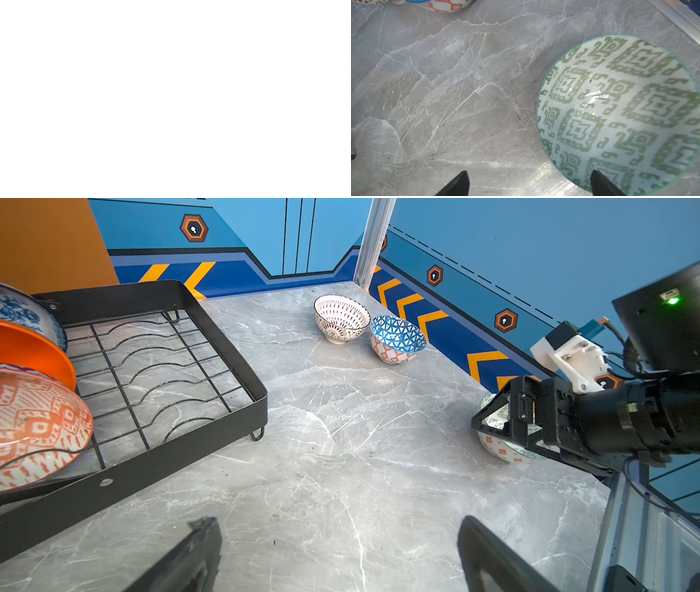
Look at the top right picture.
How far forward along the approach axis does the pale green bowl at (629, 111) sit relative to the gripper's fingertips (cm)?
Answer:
To be level with the pale green bowl at (629, 111), the gripper must still advance 5.7 centimeters.
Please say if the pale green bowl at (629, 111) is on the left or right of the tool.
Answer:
With respect to the fingers, the pale green bowl at (629, 111) is located on the right.
